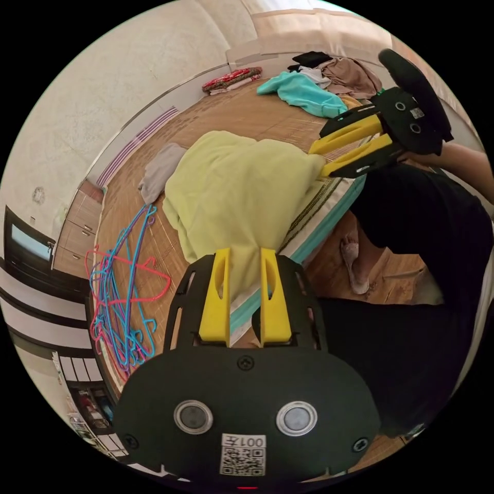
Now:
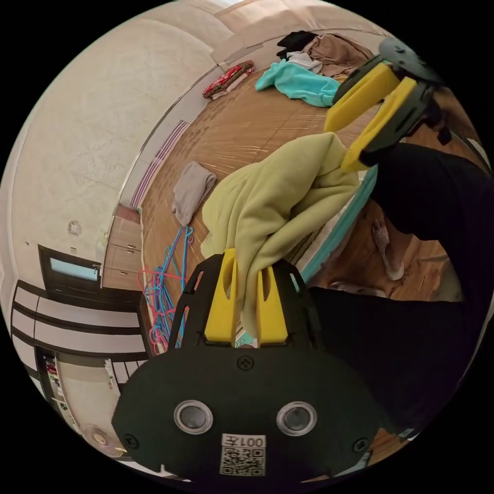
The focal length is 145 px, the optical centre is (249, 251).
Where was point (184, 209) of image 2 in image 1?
[152, 186]
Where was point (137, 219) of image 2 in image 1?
[99, 199]
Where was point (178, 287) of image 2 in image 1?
[127, 273]
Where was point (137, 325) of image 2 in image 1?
[84, 318]
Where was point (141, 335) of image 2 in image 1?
[88, 330]
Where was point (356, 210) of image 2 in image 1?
[342, 208]
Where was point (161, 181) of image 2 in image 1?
[134, 162]
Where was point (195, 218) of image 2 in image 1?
[161, 197]
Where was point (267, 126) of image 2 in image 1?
[260, 122]
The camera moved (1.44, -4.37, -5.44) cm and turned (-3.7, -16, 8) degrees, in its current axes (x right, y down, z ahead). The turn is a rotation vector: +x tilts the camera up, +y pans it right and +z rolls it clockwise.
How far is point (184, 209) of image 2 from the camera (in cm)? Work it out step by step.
Match in image 1: (152, 186)
Lens distortion: too large to triangulate
Depth by eye ≈ 52.0 cm
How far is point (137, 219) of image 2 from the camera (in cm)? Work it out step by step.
Match in image 1: (99, 199)
Lens distortion: too large to triangulate
Depth by eye ≈ 141.0 cm
